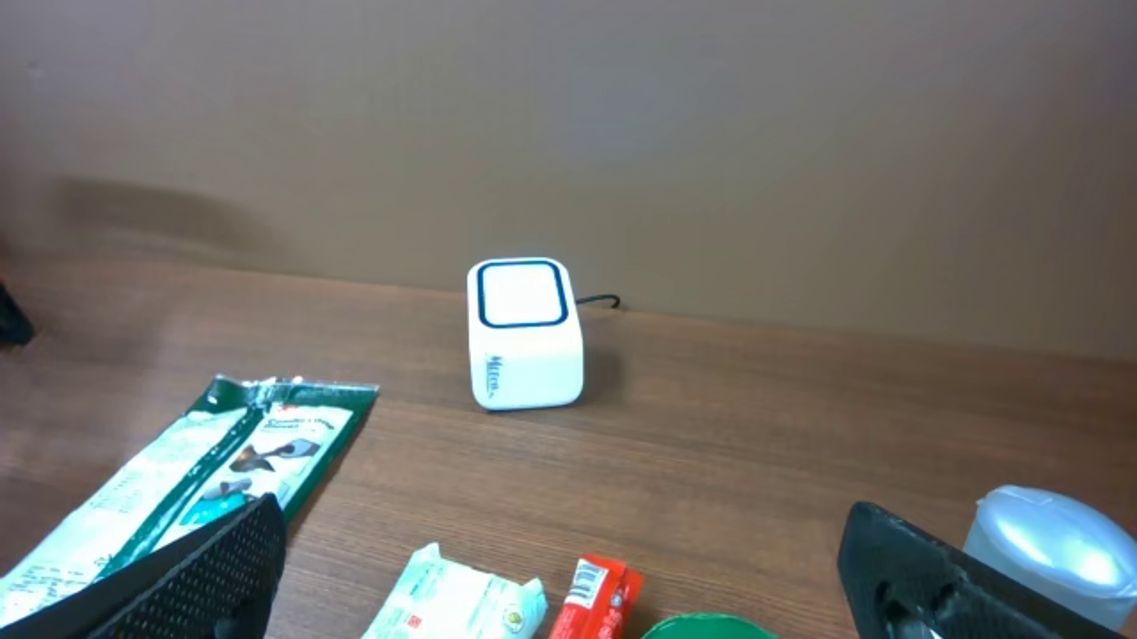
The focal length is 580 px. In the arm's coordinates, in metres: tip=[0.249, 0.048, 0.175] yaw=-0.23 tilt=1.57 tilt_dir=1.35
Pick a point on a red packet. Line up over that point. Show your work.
Red packet: pixel (606, 586)
Spot straight below the gripper: below the picture
Error right in the picture ≈ 0.021 m
Error up in the picture ≈ 0.121 m
Picture right, in the arm's axes = (cos(yaw), sin(yaw)) = (cos(-0.23), sin(-0.23)) = (0.974, -0.228)
Picture up, in the arm's axes = (-sin(yaw), cos(yaw)) = (0.228, 0.974)
Move = error right · picture right + error up · picture up = 0.021 · (0.974, -0.228) + 0.121 · (0.228, 0.974) = (0.048, 0.113) m
New position = tip + move = (0.249, 0.048) + (0.048, 0.113) = (0.297, 0.161) m
Distance to move = √(0.048² + 0.113²) = 0.123 m
Lined up before the move (within 0.02 m)? 0.123 ≥ 0.02, so no
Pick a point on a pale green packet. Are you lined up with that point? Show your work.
Pale green packet: pixel (452, 602)
Spot straight below the gripper: below the picture
Error right in the picture ≈ -0.051 m
Error up in the picture ≈ 0.112 m
Picture right, in the arm's axes = (cos(yaw), sin(yaw)) = (cos(-0.23), sin(-0.23)) = (0.974, -0.228)
Picture up, in the arm's axes = (-sin(yaw), cos(yaw)) = (0.228, 0.974)
Move = error right · picture right + error up · picture up = -0.051 · (0.974, -0.228) + 0.112 · (0.228, 0.974) = (-0.024, 0.121) m
New position = tip + move = (0.249, 0.048) + (-0.024, 0.121) = (0.225, 0.169) m
Distance to move = √((-0.024)² + 0.121²) = 0.123 m
Lined up (within 0.02 m)? 0.123 ≥ 0.02, so no
